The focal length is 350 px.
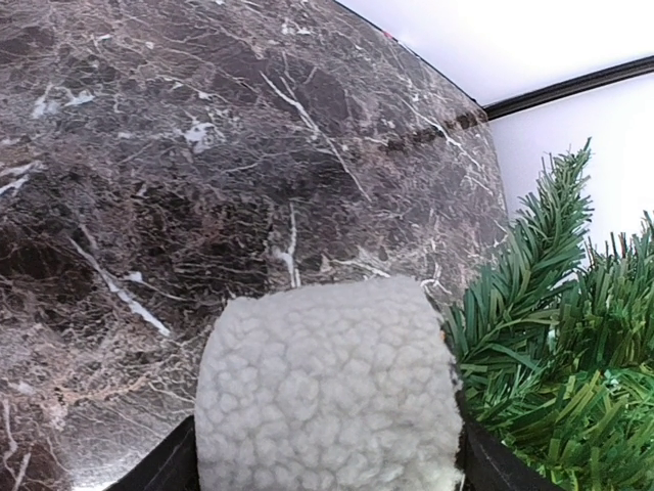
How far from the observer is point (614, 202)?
0.582 metres

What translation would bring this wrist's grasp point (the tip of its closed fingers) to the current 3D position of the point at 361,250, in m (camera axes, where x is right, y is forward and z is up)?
(0.039, 0.248, 0.051)

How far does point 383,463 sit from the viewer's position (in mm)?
70

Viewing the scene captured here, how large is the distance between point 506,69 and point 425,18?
0.864 feet

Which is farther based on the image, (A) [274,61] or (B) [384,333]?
(A) [274,61]

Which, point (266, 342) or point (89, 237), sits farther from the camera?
point (89, 237)

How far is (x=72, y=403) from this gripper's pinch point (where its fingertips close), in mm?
162

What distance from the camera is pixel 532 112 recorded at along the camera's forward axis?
28.27 inches

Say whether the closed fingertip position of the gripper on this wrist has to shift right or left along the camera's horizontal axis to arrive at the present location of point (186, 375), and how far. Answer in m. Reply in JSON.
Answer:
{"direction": "left", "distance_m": 0.088}

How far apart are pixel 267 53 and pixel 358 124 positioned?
0.128 metres

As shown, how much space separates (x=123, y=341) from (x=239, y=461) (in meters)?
0.151

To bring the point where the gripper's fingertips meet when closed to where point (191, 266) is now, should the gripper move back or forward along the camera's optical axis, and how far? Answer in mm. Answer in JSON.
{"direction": "forward", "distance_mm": 131}

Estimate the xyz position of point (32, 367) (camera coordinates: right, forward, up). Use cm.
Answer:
(-16.0, 14.3, -6.8)

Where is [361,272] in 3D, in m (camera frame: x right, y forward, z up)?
(0.041, 0.336, -0.025)

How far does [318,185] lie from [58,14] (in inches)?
10.38

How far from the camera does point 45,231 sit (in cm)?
16.0

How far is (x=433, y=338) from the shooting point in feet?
0.280

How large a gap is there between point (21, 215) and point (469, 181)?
61.2 centimetres

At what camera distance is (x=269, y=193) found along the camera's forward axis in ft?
0.903

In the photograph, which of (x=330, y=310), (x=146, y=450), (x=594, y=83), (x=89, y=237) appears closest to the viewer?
(x=146, y=450)

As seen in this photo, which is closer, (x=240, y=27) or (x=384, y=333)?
(x=384, y=333)

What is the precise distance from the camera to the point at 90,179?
0.182 meters

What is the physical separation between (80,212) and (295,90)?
0.729 ft

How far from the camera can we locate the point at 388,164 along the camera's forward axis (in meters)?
0.397

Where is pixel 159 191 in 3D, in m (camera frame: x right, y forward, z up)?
(-0.105, 0.214, 0.036)

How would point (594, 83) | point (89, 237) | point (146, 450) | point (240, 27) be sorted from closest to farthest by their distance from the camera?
point (146, 450), point (89, 237), point (240, 27), point (594, 83)

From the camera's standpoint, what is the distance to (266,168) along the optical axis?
277 mm
